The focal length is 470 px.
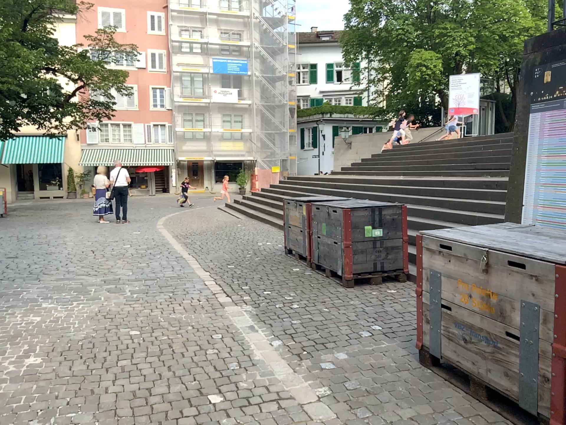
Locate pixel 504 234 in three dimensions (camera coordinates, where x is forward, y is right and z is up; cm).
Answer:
(297, 142, -14)

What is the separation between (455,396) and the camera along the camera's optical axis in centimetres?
298

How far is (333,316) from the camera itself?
4.64 m

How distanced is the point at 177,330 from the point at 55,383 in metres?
1.29

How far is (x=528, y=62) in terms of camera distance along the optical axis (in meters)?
3.60

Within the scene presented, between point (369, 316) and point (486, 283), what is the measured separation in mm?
2017

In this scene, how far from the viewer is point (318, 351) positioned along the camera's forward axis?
149 inches

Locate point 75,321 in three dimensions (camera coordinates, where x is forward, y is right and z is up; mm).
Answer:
(4605, -1984, -1056)

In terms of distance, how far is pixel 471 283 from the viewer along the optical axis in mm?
2803

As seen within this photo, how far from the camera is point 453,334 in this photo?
9.78ft

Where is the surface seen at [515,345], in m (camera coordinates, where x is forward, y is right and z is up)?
(2.52, 1.27, -0.71)

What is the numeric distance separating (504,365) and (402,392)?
2.35 ft

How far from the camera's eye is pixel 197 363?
361 cm

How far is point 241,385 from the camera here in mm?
3229

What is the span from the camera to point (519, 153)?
12.3 feet
